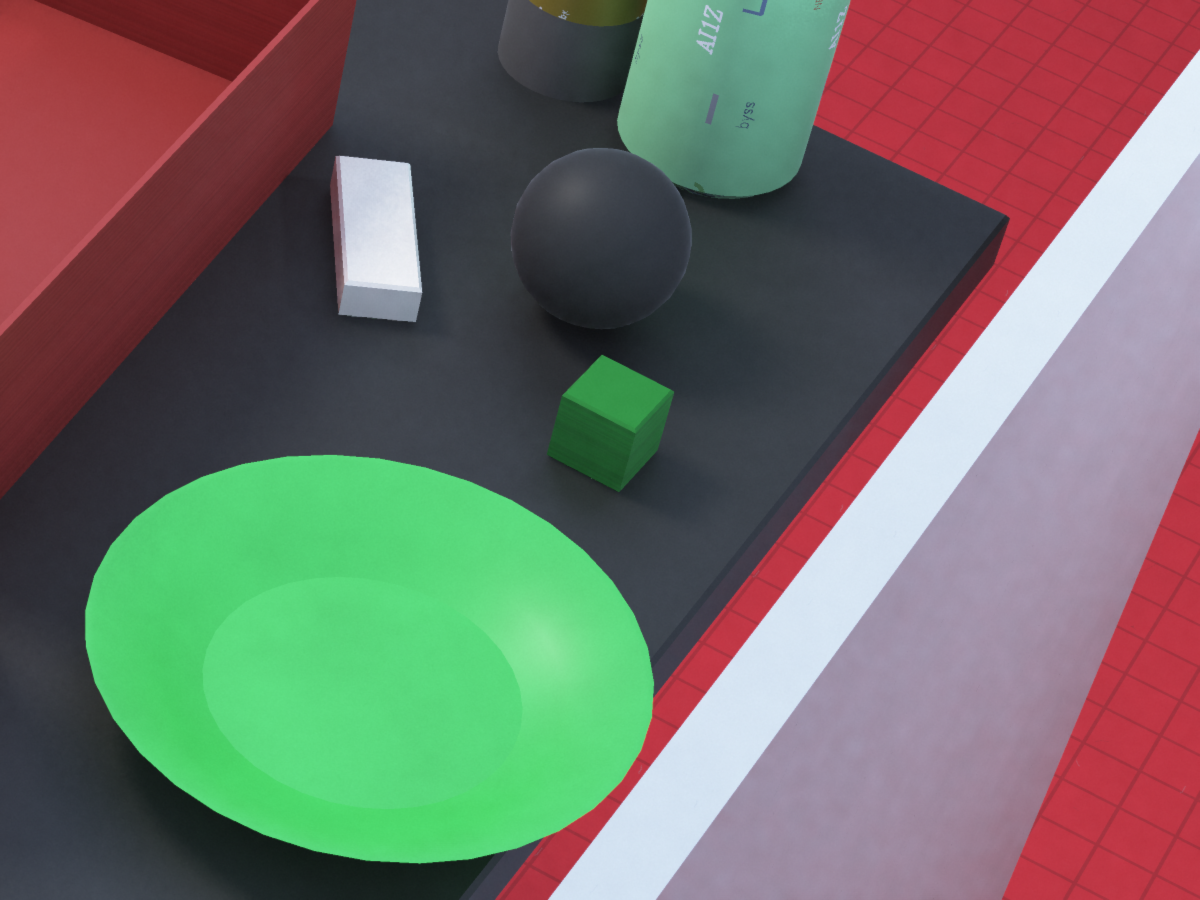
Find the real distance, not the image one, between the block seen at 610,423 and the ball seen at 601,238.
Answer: 0.3 ft
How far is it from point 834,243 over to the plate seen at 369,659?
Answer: 1.1 ft
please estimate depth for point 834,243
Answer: 4.7 ft
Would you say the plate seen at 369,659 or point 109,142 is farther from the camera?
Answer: point 109,142
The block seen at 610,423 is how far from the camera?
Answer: 4.2 ft
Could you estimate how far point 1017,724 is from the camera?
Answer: 4.5 ft
